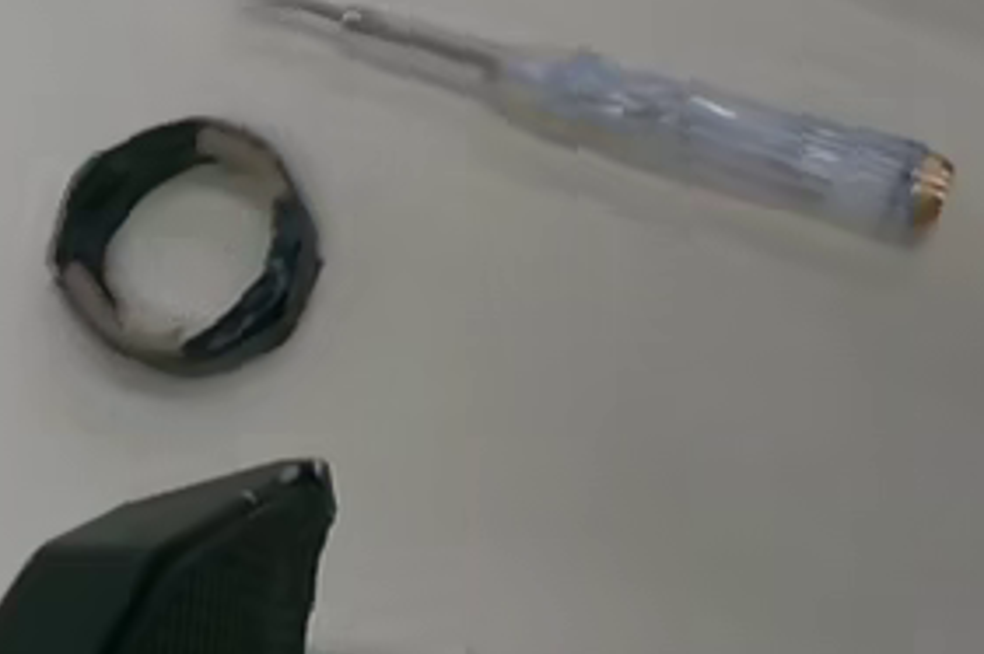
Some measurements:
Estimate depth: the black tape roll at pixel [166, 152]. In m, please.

Estimated at 0.242m.

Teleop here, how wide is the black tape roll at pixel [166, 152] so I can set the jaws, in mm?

Maybe 42mm.

